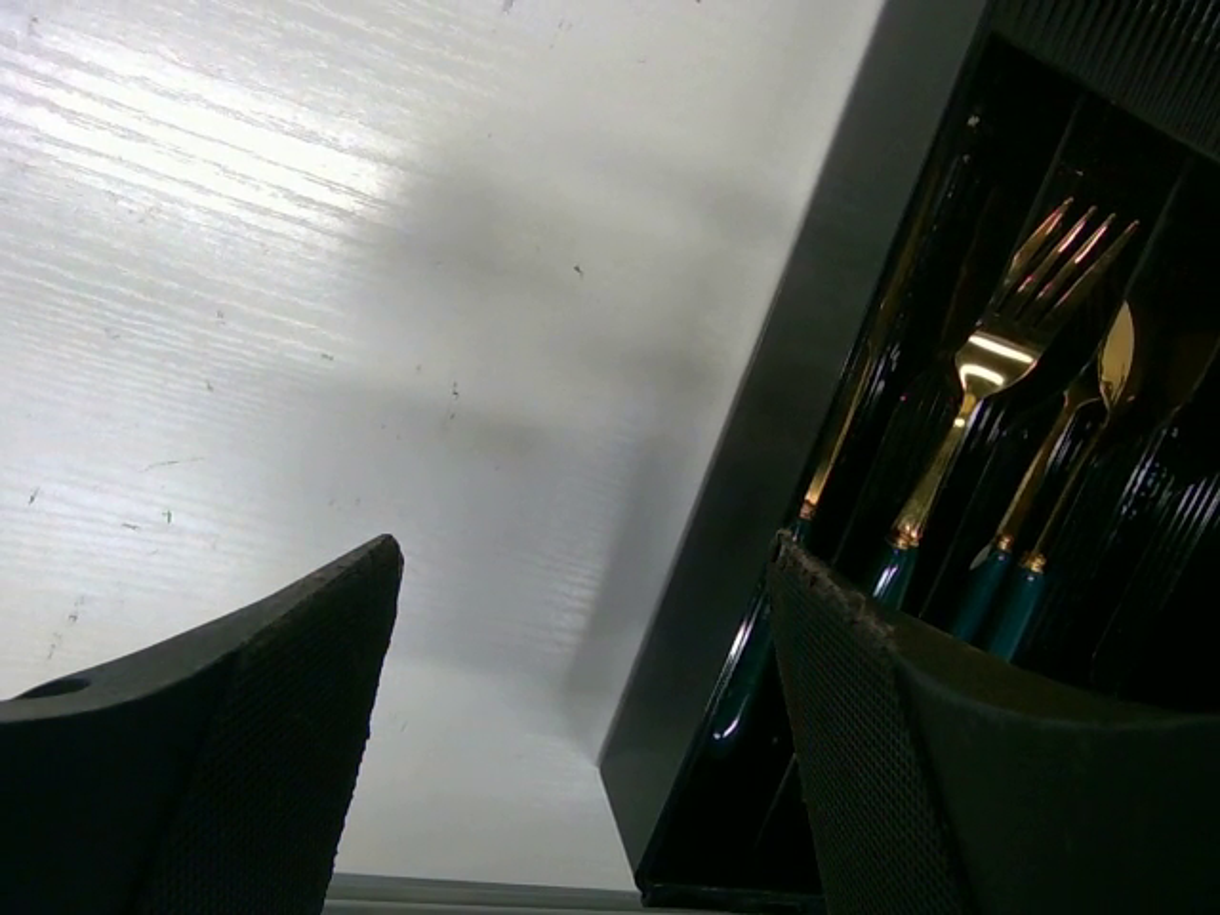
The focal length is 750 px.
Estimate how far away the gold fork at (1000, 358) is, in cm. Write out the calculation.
Physical size ≈ 10.9 cm
Endpoints: (888, 538), (1095, 209)
Apparent size = √((1095 - 888)² + (538 - 209)²) = 389 px
Distance from the camera = focal length · physical size / apparent size = 750 · 10.9 / 389 = 21.0 cm
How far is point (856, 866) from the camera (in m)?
0.094
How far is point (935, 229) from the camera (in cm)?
22.8
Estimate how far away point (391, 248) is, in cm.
19.7
